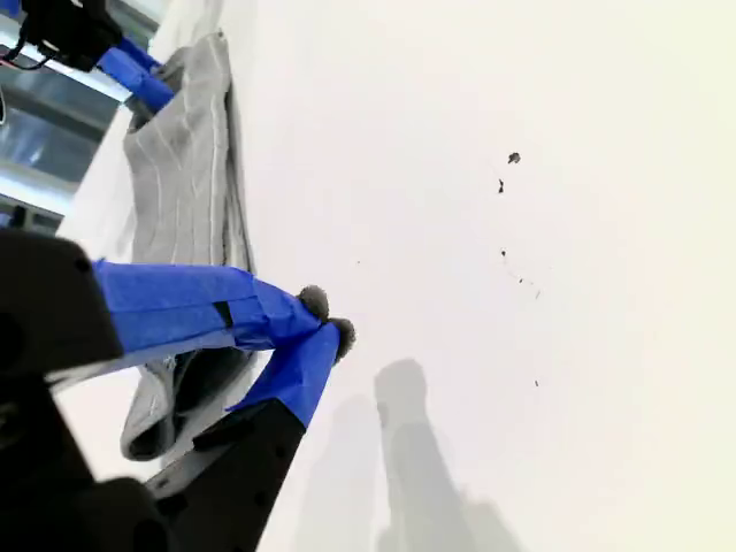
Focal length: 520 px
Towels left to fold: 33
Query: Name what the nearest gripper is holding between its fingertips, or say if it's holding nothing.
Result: nothing
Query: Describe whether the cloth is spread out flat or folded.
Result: folded
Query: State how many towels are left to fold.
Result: There are 33 towels left to fold.
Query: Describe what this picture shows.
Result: A gripper with blue-taped fingers is over a white surface with a grey striped cloth and a few small dark marks, and another blue-taped gripper is at the cloth's far end.
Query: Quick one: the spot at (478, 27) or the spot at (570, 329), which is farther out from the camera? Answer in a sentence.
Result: For the spot at (570, 329) versus the spot at (478, 27), the deeper object is the spot at (478, 27).
